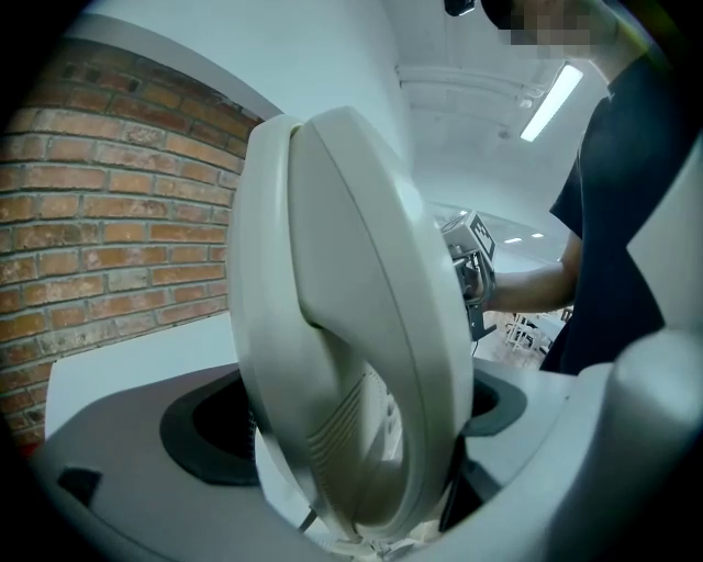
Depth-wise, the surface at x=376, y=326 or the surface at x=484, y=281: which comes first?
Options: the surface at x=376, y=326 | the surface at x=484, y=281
the surface at x=376, y=326
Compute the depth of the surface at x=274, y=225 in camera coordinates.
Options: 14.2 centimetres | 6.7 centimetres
6.7 centimetres
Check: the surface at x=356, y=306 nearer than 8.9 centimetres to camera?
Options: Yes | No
Yes
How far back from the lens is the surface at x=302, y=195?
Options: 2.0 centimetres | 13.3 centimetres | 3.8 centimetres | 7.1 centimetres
7.1 centimetres
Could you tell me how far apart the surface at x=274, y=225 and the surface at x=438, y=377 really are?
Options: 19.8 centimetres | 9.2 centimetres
9.2 centimetres
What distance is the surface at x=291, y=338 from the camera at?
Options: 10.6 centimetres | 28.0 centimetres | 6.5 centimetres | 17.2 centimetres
6.5 centimetres
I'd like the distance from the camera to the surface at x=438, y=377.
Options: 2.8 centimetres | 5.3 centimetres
5.3 centimetres
